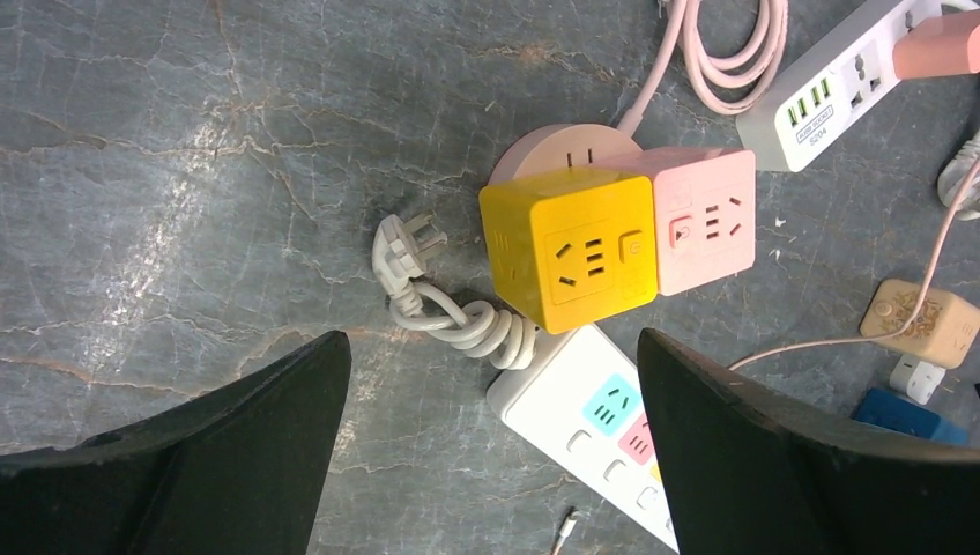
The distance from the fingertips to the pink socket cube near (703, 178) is 13.5 centimetres.
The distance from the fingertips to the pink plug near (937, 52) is 35.6 centimetres.
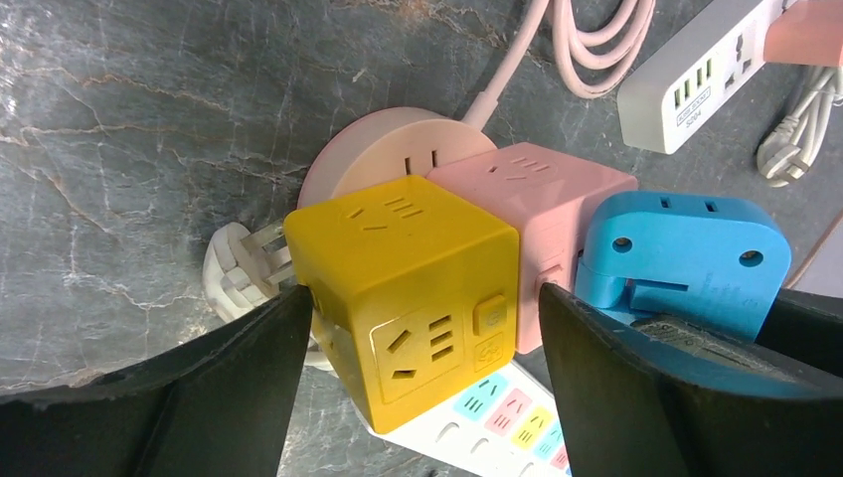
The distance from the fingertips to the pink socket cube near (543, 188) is 5.7 centimetres.
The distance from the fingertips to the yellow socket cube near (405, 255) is 3.2 centimetres.
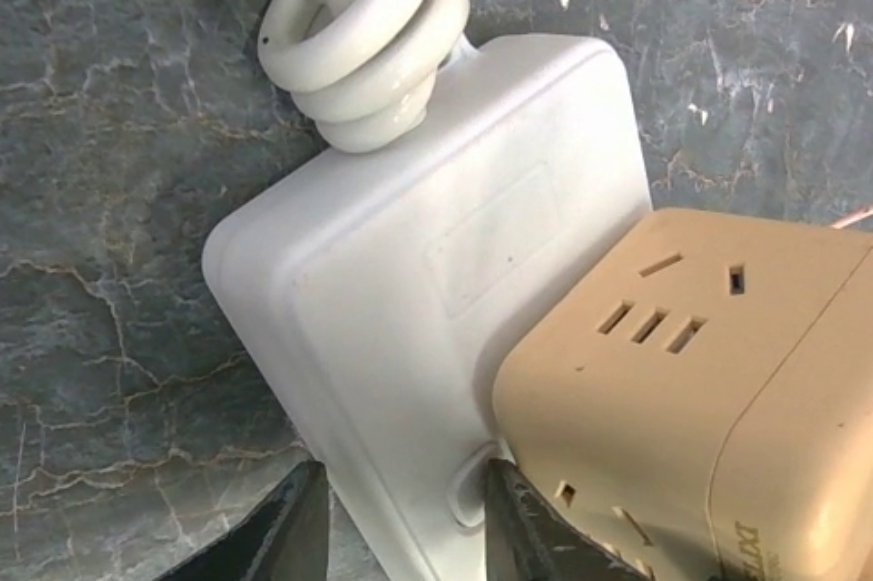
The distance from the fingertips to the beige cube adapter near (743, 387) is 6.5 centimetres.
